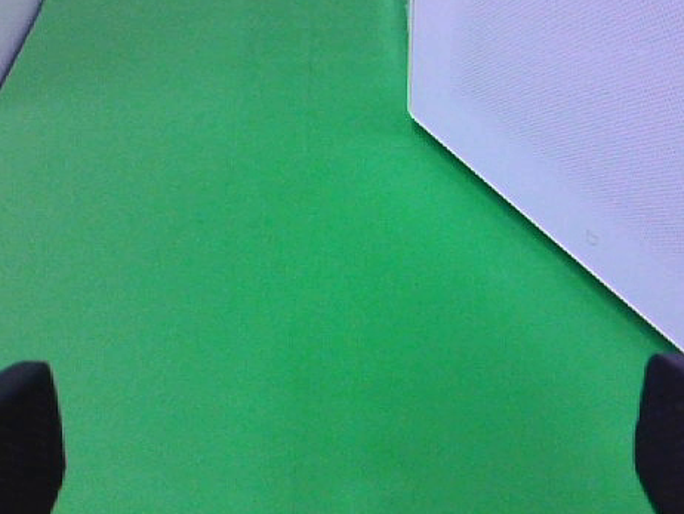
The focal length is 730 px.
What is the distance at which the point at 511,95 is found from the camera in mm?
436

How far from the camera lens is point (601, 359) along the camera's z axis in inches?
16.41

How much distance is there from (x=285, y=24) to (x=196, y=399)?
0.391 metres

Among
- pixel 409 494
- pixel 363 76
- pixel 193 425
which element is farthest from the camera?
pixel 363 76

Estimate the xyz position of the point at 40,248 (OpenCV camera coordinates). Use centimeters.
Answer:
(-20.5, -0.6, 50.4)

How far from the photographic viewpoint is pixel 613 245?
0.418 meters

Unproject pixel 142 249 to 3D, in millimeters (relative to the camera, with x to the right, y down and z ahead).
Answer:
(-135, -5, 498)

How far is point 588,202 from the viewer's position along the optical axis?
1.378ft

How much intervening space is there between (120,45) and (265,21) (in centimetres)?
13.4

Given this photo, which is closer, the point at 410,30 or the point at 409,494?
the point at 409,494

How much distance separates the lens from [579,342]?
425 millimetres

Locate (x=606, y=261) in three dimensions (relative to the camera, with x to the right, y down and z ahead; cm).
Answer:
(15.6, 0.2, 43.0)

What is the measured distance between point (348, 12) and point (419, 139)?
0.196 meters

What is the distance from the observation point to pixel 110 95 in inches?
24.29

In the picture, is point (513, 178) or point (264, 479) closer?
point (264, 479)

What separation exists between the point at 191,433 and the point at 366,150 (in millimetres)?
249

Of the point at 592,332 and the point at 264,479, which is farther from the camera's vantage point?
the point at 592,332

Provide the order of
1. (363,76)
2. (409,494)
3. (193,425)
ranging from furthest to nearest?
(363,76) → (193,425) → (409,494)

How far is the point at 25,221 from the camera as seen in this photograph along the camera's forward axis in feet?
1.713

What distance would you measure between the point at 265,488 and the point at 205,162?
263 mm

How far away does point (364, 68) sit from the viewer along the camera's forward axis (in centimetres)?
61.8

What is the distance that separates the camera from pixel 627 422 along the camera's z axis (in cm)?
39.0

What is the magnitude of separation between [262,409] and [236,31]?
1.295ft
